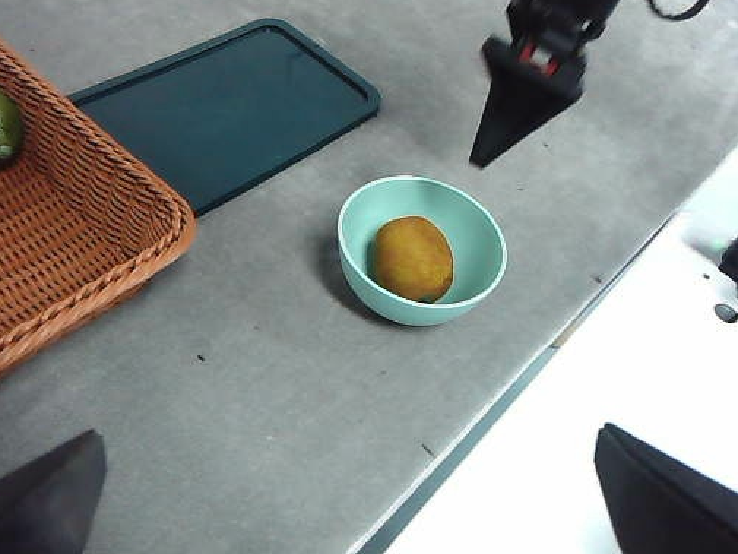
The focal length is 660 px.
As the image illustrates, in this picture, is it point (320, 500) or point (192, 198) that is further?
point (192, 198)

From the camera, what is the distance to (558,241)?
0.562m

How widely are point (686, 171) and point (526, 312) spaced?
10.58 inches

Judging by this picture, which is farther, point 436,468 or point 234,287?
point 234,287

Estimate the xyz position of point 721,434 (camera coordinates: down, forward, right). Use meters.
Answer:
(0.110, 0.469, 0.245)

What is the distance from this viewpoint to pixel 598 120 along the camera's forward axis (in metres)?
0.679

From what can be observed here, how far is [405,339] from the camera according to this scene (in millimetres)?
472

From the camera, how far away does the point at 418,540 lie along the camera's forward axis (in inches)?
15.23

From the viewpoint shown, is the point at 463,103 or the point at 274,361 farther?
the point at 463,103

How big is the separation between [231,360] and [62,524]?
1.089ft

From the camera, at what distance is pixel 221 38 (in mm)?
635

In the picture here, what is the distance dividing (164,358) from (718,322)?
1.386ft

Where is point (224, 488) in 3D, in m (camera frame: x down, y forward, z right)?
(0.123, 0.382, -0.084)

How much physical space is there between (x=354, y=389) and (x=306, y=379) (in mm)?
33

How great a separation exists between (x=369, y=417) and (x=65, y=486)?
33.2 cm

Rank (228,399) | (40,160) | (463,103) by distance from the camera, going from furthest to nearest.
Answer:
(463,103) > (40,160) > (228,399)

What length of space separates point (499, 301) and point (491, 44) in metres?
0.186

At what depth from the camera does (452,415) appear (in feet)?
1.447

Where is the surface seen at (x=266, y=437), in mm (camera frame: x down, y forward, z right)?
(99, 406, -63)

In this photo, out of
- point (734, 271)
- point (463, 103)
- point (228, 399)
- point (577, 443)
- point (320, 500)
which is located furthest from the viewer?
point (463, 103)

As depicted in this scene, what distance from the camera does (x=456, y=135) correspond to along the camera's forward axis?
624 mm

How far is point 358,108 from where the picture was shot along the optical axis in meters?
0.611

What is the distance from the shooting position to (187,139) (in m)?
0.548
